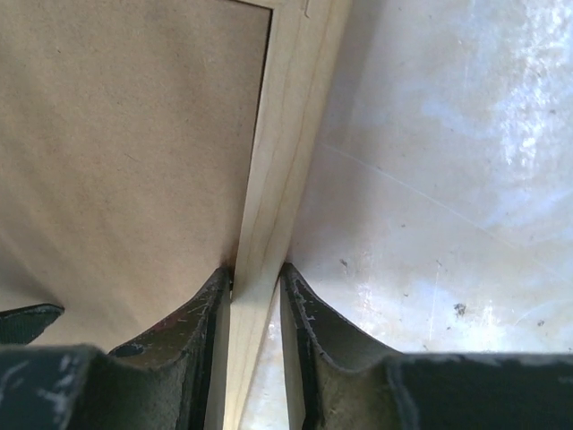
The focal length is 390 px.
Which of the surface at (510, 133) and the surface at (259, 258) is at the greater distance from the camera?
The surface at (259, 258) is further away.
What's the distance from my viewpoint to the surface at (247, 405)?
It's about 217 millimeters away.
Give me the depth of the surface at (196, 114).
Roughly 107 millimeters.
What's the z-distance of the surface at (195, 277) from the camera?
Around 152 millimeters.
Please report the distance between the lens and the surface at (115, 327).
The surface at (115, 327) sits about 194 millimeters away.
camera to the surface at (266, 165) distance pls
114 millimeters from the camera.
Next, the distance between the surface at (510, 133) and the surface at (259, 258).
Roughly 85 millimeters in a straight line.
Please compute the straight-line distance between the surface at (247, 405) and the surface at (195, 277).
Straight line: 106 millimeters.
